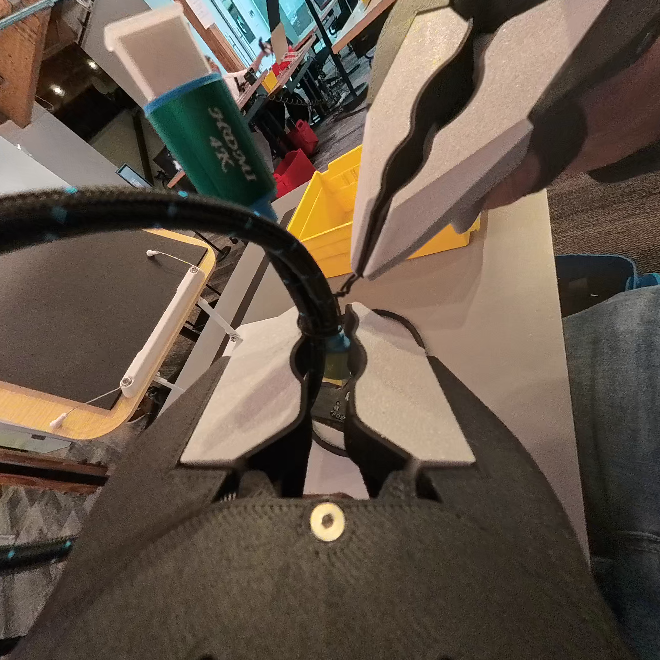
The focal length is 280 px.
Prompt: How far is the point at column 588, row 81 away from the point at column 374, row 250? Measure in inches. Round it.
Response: 3 in.

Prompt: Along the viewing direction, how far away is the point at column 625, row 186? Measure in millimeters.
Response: 976 mm.

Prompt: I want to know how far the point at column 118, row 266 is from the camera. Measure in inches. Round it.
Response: 17 in.

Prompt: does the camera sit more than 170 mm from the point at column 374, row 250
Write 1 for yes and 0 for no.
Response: 0

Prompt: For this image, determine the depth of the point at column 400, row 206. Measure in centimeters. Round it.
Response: 9 cm.

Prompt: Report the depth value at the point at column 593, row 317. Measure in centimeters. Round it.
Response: 29 cm.

